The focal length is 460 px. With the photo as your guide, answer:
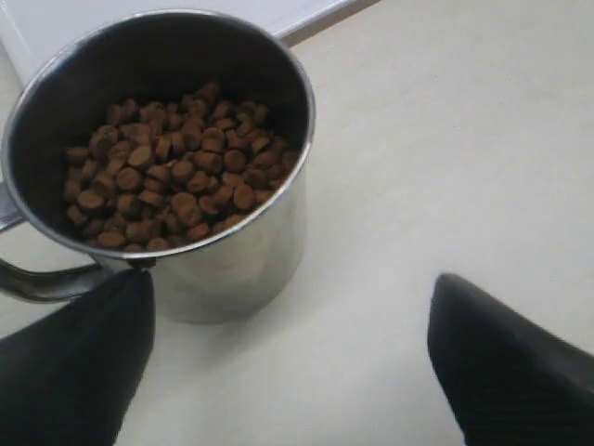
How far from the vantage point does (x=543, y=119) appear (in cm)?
22.0

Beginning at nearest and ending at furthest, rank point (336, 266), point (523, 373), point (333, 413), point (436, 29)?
point (523, 373), point (333, 413), point (336, 266), point (436, 29)

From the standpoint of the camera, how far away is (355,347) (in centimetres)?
17.4

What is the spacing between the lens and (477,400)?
3.87 inches

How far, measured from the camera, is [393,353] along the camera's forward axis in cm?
17.3

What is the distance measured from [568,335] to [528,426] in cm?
11.4

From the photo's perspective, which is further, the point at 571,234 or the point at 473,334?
the point at 571,234

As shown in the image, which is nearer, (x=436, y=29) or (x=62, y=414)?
(x=62, y=414)

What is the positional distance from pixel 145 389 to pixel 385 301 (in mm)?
97

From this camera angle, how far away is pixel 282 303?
0.603ft

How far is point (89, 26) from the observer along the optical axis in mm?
263

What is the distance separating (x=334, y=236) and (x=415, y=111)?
0.255 ft

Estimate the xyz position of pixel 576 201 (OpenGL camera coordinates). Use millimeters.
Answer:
(122, 0, -200)

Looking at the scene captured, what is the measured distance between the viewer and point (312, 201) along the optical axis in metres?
0.208

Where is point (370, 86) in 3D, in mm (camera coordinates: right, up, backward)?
(39, 59, -235)

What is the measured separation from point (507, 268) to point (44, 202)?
6.63 inches

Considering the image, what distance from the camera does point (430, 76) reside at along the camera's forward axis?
9.26 inches

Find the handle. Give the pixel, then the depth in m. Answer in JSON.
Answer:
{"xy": [37, 283], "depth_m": 0.141}
